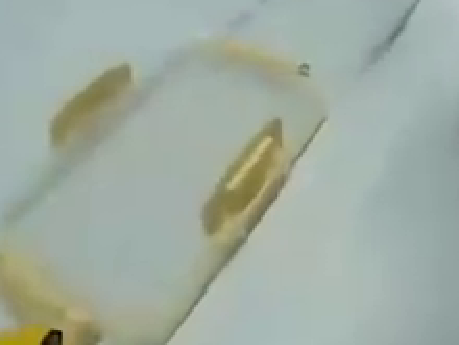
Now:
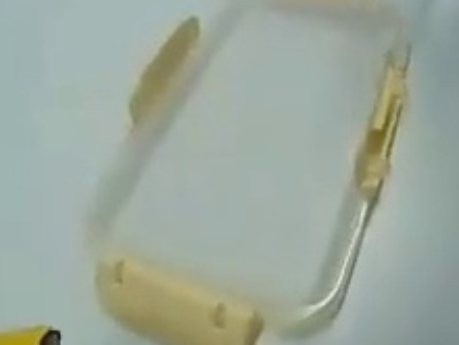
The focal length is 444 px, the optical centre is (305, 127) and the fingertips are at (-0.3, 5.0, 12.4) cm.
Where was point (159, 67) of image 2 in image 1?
[83, 102]
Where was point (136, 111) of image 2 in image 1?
[56, 136]
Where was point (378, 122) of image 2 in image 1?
[234, 185]
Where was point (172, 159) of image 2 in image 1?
[78, 183]
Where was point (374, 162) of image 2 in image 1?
[231, 220]
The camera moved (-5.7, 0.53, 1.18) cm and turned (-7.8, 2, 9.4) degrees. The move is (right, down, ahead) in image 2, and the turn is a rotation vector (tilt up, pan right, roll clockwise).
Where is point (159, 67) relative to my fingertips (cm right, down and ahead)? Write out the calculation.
Match in image 1: (83, 102)
Lens distortion: too large to triangulate
Depth by eye: about 18.6 cm
Right of the camera: about -6.4 cm
Down from the camera: about -2.6 cm
Offset = (right, down, depth) - fingertips = (-6.4, -2.6, 18.6) - (-0.3, 5.0, 12.4) = (-6.1, -7.6, 6.2) cm
Between the fingers? no
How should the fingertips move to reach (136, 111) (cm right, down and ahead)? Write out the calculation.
Match in image 1: (56, 136)
Lens distortion: too large to triangulate
Depth by eye: about 17.6 cm
Right of the camera: about -7.1 cm
Down from the camera: about -0.7 cm
Offset = (right, down, depth) - fingertips = (-7.1, -0.7, 17.6) - (-0.3, 5.0, 12.4) = (-6.8, -5.7, 5.2) cm
Between the fingers? no
